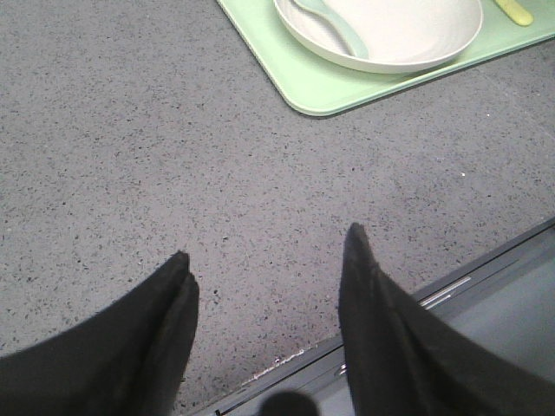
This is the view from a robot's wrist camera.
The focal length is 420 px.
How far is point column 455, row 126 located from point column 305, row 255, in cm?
19.6 cm

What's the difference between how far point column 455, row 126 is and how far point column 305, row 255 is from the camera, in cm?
7.7 cm

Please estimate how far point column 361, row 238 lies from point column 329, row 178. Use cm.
24.2 cm

